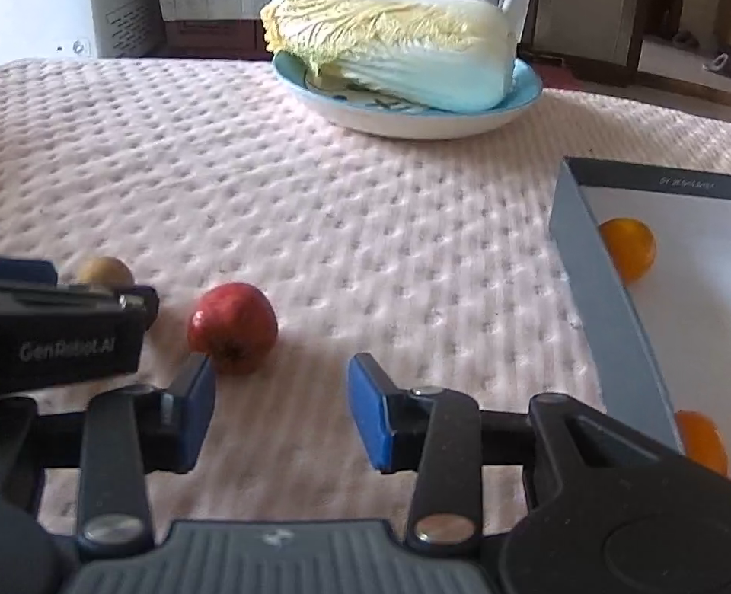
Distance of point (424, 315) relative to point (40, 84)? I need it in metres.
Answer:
roughly 0.419 m
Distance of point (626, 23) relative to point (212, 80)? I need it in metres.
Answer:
roughly 1.958 m
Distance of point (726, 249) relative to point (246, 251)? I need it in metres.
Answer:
roughly 0.272 m
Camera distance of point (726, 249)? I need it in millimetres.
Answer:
About 284 mm from the camera.
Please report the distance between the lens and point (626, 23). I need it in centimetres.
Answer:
179.8 cm or so.
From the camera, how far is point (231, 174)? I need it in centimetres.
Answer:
Roughly 32.1 cm from the viewpoint.
